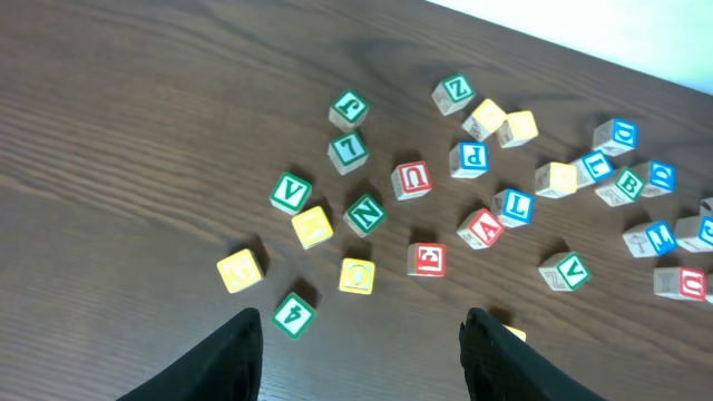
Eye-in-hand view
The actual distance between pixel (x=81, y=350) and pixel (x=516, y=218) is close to 42 centimeters.
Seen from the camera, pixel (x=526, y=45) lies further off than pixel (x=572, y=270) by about 9 centimeters.
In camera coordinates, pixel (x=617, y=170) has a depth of 40 centimeters.
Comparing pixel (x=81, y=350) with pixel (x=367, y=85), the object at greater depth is pixel (x=367, y=85).
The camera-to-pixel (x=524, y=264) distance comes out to 39 centimeters.
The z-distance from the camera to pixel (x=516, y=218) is 37 centimeters.
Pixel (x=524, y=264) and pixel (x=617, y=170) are 15 centimeters apart.
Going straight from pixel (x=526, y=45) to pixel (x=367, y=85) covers 22 centimeters.
